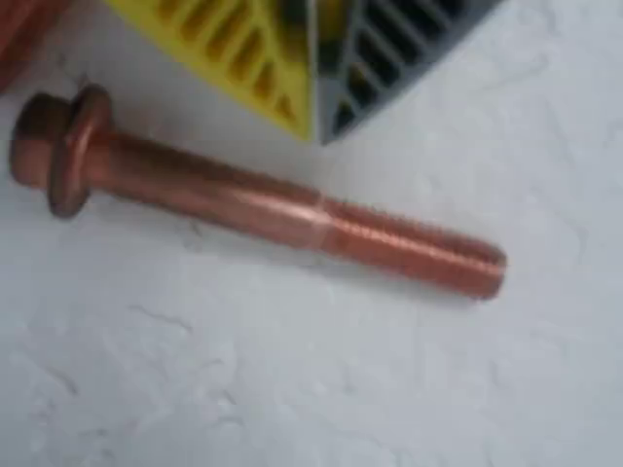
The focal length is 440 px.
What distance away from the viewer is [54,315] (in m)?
0.135

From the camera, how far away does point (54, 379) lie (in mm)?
136

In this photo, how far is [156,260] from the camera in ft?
0.445

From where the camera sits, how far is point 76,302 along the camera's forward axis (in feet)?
0.443

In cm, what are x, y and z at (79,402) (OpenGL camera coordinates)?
(-7.2, -5.2, -13.7)

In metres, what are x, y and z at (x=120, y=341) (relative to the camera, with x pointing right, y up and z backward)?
(-0.059, -0.033, -0.136)

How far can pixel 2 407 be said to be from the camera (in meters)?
0.139

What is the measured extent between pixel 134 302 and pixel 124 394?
0.029 metres

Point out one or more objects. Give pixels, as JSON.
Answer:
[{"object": "bolt", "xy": [263, 209]}]

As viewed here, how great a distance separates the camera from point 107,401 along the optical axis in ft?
0.449

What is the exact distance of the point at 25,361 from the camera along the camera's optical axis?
135 millimetres

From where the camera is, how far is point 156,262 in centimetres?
13.6

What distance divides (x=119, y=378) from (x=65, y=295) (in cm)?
3.0
